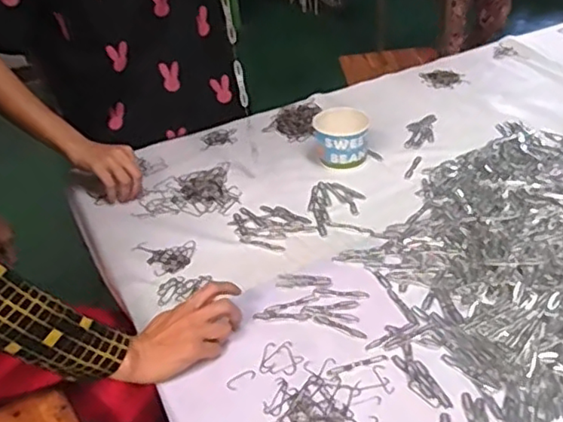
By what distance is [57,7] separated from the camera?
103.4 centimetres

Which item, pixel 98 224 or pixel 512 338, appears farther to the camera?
pixel 98 224

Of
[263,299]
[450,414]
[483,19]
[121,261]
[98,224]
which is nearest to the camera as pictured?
[450,414]

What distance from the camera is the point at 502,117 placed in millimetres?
1098

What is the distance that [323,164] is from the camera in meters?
1.017

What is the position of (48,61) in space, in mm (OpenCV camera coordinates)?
(-389, -253, 1074)

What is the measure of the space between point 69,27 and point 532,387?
0.904 m

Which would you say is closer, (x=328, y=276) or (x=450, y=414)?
(x=450, y=414)

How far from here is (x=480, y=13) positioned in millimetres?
2547

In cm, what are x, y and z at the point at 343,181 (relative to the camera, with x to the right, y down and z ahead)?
(10.4, -4.8, 97.6)

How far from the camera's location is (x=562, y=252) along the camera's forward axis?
0.698 meters

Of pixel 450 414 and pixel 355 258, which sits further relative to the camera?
pixel 355 258

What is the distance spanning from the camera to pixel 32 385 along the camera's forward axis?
2.861 ft

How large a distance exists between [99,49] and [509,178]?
0.711m

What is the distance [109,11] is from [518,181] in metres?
0.715

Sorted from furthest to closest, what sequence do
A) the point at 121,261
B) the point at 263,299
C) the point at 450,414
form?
the point at 121,261, the point at 263,299, the point at 450,414

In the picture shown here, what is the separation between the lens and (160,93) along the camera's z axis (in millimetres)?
1107

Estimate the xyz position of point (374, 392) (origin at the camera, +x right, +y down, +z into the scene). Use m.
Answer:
(0.102, 0.195, 0.635)

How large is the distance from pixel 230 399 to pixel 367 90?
758mm

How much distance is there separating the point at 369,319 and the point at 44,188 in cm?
164.9

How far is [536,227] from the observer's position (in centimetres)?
74.8

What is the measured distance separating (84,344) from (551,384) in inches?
19.25

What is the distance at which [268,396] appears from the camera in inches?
25.52
